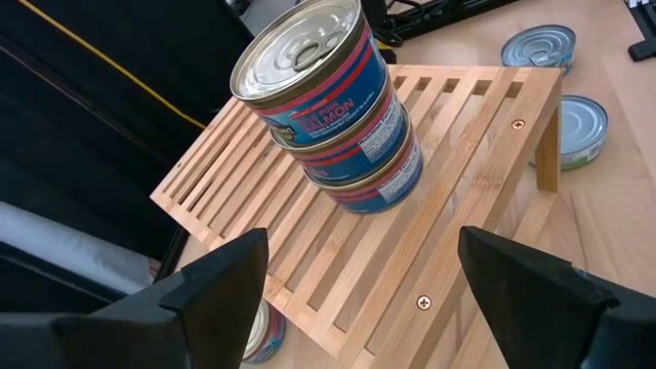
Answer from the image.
the blue salmon tin at pixel [342, 159] distance from lens:
20.3 centimetres
tool-frame planar fingertip move to the blue salmon tin at pixel [342, 159]:
0.3 centimetres to the left, 0.2 centimetres up
